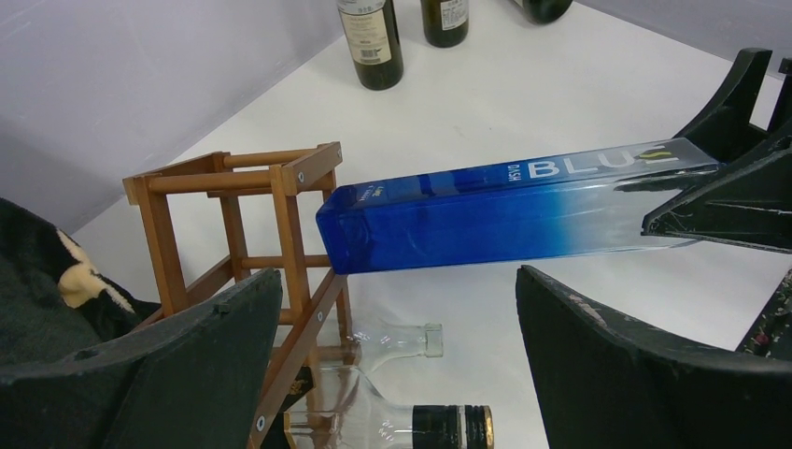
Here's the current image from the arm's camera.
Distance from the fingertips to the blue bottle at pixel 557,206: 16.4 cm.
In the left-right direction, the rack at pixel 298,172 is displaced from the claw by 6.9 cm to the left.
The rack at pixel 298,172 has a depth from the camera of 27.9 cm.
